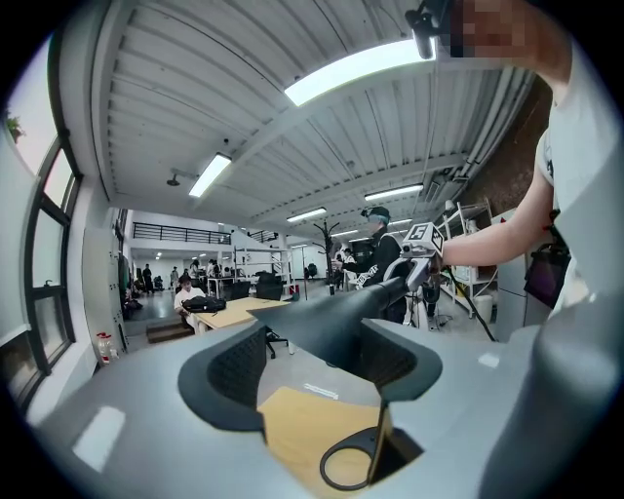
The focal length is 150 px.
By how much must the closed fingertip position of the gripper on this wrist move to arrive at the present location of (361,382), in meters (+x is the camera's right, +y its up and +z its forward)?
(0.501, -1.303, 1.034)

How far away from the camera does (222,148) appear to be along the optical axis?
1603 mm

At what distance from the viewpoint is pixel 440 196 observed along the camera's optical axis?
309.1cm

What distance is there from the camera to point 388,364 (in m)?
0.061

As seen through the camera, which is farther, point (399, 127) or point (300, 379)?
point (399, 127)

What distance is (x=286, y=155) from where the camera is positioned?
6.588ft

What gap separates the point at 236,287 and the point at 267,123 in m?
3.204

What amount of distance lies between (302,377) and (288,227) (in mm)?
4182

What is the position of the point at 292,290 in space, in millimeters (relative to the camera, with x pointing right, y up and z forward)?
(-673, -1484, 5081)

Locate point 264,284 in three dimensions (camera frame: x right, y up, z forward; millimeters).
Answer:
(-757, -573, 2312)

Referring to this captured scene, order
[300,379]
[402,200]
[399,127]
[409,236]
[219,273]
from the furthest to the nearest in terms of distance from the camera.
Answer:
[219,273]
[402,200]
[399,127]
[300,379]
[409,236]

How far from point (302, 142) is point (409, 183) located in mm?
2720

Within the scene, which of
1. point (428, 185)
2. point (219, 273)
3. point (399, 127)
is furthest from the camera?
point (219, 273)

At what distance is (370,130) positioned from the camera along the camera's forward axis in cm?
156.8

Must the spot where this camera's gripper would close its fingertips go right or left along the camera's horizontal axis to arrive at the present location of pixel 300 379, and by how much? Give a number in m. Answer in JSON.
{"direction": "left", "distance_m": 0.118}

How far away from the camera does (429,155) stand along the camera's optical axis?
1.957m

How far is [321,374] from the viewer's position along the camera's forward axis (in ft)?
4.399

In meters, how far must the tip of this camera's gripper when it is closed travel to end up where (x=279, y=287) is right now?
2.232

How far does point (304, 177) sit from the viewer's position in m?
2.676

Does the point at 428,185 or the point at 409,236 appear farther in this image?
the point at 428,185

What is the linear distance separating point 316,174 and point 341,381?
10.242ft

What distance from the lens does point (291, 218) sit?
12.546ft

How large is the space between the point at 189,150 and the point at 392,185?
3.949 meters

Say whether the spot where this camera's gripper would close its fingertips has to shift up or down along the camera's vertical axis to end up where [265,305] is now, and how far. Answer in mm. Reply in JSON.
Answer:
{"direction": "down", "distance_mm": 697}

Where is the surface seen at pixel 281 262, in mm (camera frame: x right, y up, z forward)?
(-979, -445, 4771)

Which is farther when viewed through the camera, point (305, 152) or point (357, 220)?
point (357, 220)

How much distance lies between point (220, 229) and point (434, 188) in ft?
23.313
